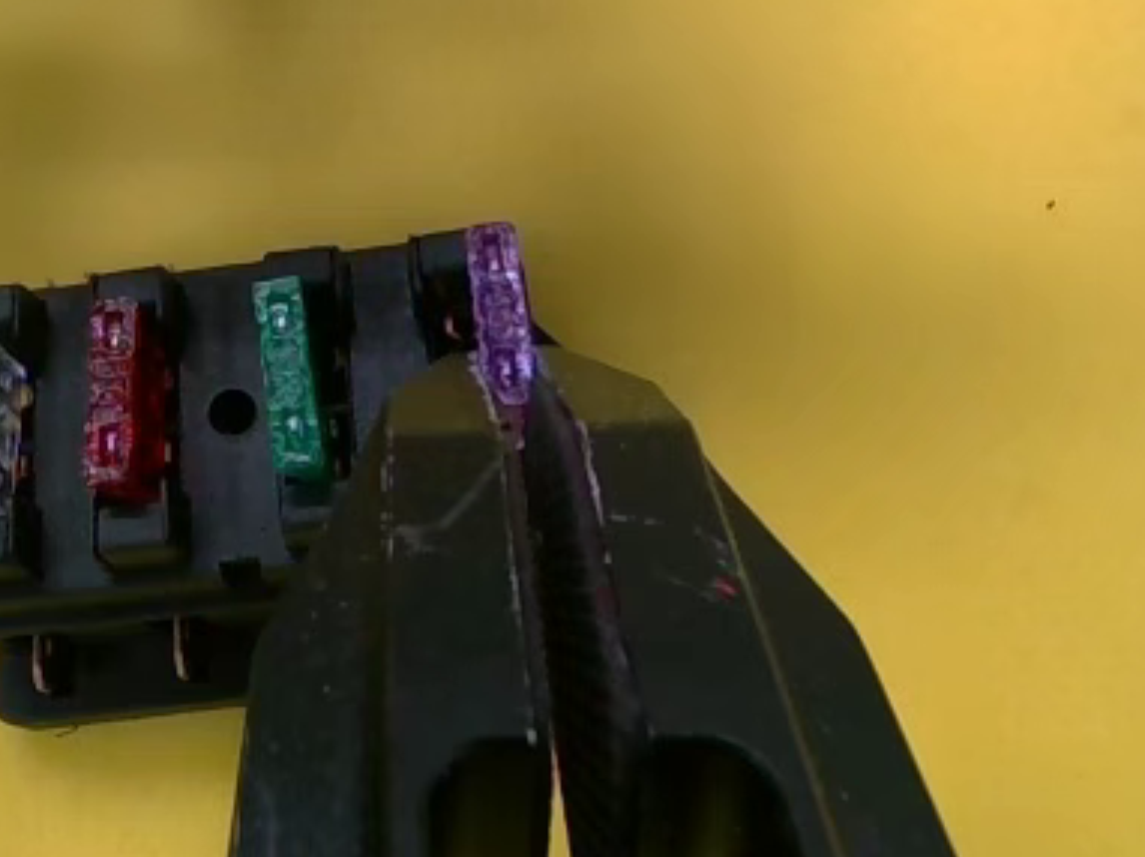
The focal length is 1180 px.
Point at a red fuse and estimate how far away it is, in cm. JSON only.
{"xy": [127, 376], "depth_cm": 11.4}
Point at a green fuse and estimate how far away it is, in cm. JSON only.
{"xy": [295, 421], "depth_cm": 11.3}
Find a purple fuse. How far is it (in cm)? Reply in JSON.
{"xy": [508, 361], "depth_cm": 10.0}
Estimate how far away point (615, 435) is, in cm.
7.8
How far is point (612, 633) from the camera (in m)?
0.064
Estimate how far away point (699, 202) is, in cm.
15.0
